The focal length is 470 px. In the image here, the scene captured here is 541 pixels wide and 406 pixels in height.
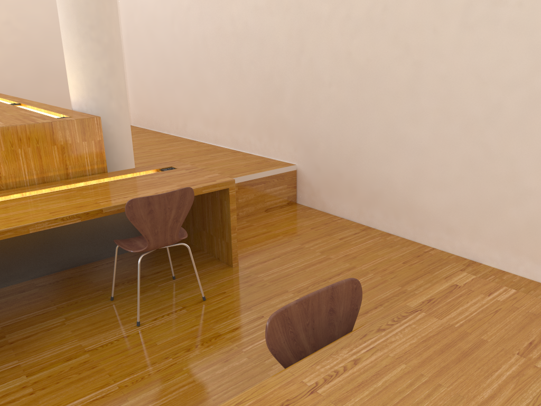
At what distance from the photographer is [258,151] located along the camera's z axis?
4802mm

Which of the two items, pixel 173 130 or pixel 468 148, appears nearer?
pixel 468 148

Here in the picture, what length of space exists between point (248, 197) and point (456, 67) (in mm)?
1940

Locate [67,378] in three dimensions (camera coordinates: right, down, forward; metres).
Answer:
(-0.91, 0.78, 2.09)

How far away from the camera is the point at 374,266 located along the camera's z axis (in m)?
3.13

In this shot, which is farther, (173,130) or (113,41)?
(173,130)

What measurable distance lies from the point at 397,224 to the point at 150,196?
2039mm

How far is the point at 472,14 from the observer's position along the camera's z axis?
286cm

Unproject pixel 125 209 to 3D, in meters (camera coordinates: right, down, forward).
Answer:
(-0.71, 0.03, 2.31)

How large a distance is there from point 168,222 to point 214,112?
9.87 ft

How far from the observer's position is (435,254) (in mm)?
3299

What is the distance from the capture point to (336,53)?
3741 mm

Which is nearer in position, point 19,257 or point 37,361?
point 37,361

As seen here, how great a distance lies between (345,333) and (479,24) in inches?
89.6

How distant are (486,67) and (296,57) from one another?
171cm

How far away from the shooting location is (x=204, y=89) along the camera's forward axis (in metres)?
5.33

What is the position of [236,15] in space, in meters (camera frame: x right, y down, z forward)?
(-0.33, -1.85, 4.61)

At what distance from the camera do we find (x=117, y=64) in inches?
141

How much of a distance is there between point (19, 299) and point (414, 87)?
2892 mm

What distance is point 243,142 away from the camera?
196 inches

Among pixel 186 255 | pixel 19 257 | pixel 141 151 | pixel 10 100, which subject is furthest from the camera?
pixel 141 151

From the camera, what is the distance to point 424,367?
1.18 meters

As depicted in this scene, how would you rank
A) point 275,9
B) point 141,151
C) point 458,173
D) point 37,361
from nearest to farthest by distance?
point 37,361 < point 458,173 < point 275,9 < point 141,151
